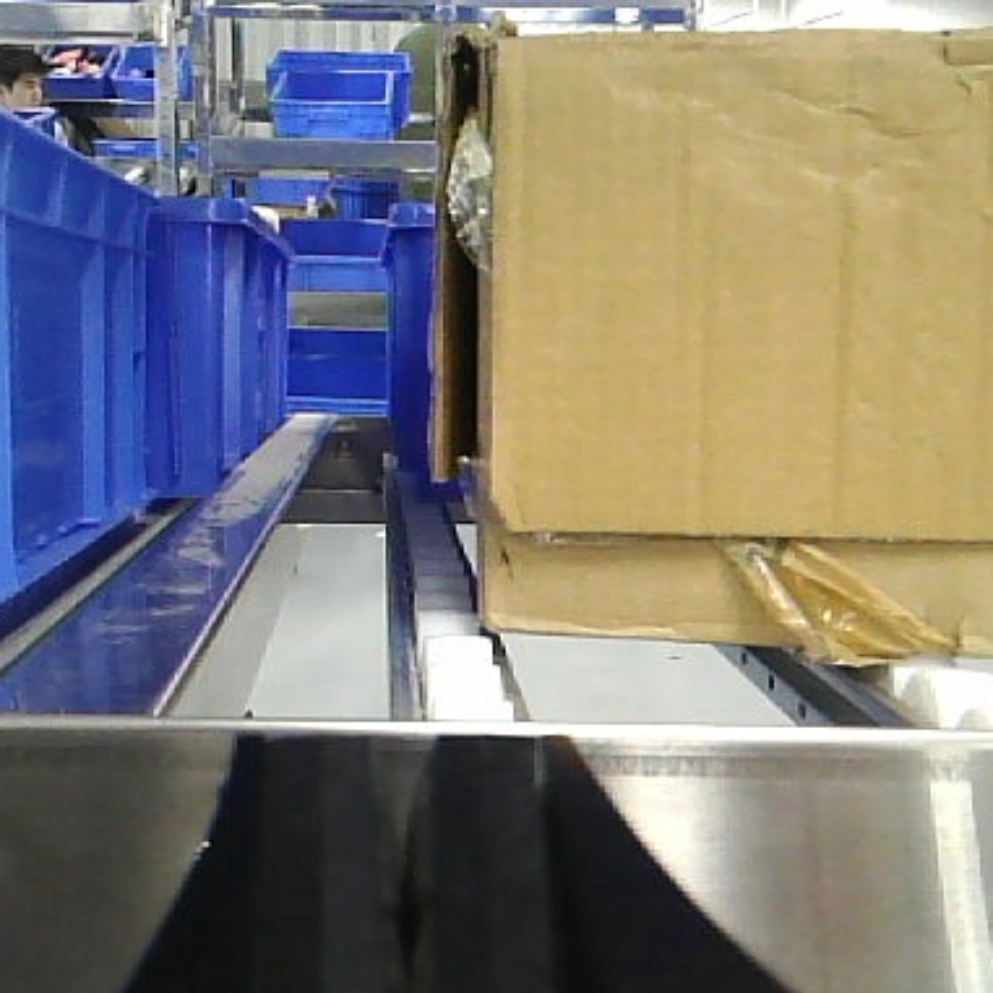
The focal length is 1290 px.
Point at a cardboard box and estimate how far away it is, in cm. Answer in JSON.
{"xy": [879, 298], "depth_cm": 39.1}
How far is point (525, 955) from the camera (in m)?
0.084
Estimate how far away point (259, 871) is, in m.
0.090
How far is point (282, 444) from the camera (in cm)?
89.9
